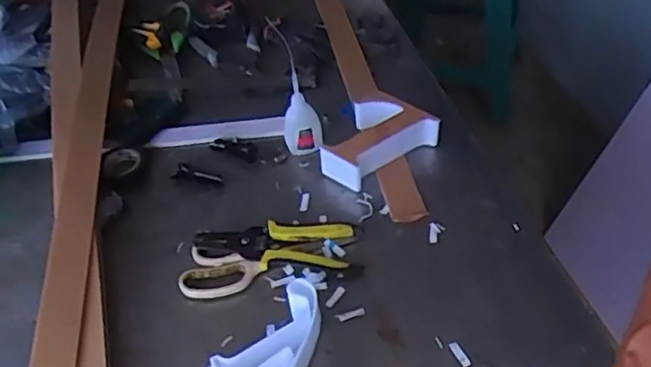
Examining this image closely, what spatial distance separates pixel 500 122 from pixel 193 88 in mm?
1360

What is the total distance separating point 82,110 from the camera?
2.840 feet

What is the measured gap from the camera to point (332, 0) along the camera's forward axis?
1.215 m

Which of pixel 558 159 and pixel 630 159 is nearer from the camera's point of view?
pixel 630 159

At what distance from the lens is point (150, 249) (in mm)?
705

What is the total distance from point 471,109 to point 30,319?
4.957 feet

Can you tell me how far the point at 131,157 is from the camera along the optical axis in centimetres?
79.6

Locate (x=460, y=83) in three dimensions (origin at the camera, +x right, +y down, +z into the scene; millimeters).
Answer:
(405, -299, 1920)

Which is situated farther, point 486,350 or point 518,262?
point 518,262

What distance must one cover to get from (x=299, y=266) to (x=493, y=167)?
0.875ft

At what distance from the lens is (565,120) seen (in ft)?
7.006

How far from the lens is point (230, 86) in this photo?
894 millimetres

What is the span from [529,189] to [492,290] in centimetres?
156.5

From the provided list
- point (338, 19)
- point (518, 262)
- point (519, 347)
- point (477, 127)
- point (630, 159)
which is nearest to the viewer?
point (519, 347)

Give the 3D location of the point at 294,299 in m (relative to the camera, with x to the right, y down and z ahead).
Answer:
(-0.029, 0.108, 0.602)

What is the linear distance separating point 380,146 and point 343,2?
0.575 m

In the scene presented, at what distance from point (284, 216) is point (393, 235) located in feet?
0.404

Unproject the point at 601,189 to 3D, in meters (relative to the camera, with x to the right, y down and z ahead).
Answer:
(0.611, 0.014, 1.421)

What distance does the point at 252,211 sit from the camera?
728mm

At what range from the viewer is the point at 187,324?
0.645 meters

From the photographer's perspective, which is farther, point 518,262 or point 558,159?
point 558,159

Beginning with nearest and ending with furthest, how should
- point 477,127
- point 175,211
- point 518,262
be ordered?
point 518,262
point 175,211
point 477,127

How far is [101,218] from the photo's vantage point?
0.743 metres
